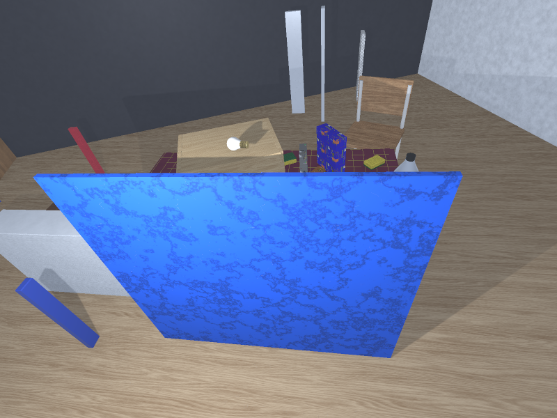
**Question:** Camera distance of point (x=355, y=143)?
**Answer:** about 2.42 meters

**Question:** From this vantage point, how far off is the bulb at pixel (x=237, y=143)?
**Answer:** about 1.07 meters

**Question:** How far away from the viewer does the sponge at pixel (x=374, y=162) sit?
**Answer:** about 1.47 meters

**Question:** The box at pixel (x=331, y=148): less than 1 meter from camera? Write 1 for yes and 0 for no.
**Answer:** 0

